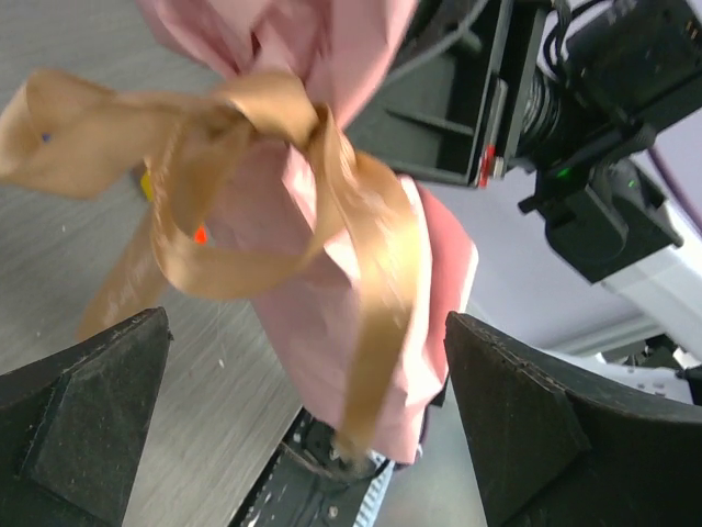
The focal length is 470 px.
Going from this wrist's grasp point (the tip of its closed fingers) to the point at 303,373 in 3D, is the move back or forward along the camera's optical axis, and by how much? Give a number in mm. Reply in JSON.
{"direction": "forward", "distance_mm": 95}

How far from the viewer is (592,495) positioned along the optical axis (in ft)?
0.248

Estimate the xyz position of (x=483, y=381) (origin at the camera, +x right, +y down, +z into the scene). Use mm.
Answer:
(33, 29, 121)

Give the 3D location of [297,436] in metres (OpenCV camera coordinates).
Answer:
(-0.055, 0.178, 0.483)

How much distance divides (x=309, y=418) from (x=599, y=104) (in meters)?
0.389

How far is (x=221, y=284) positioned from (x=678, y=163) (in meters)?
0.665

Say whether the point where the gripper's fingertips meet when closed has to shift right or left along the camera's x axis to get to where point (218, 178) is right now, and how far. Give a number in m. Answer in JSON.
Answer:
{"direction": "left", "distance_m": 0.028}

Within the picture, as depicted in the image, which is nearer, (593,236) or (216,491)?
(593,236)

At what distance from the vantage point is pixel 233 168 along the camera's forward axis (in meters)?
0.151

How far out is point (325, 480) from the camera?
0.477 m

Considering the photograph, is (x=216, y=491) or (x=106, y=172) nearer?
(x=106, y=172)

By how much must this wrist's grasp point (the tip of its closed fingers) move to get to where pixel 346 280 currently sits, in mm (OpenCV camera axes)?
(13, -12, 32)

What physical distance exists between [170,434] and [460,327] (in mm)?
346

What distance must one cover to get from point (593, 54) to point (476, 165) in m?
0.102

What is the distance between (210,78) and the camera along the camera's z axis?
0.640 metres

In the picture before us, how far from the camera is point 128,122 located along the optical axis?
0.151 m

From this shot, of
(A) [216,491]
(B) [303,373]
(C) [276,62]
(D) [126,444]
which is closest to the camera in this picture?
(D) [126,444]

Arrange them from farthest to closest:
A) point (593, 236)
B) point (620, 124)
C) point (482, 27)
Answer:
1. point (593, 236)
2. point (620, 124)
3. point (482, 27)

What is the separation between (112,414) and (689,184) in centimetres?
72.7

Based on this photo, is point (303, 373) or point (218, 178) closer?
point (218, 178)

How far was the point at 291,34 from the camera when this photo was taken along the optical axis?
14.9 centimetres

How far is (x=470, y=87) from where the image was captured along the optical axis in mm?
219

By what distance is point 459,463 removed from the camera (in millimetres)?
626

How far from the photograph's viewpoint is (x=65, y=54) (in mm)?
500

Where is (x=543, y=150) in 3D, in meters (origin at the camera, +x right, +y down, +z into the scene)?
(0.112, -0.066, 0.288)

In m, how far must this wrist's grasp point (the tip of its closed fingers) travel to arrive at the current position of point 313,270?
0.042

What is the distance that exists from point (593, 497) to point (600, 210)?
0.247m
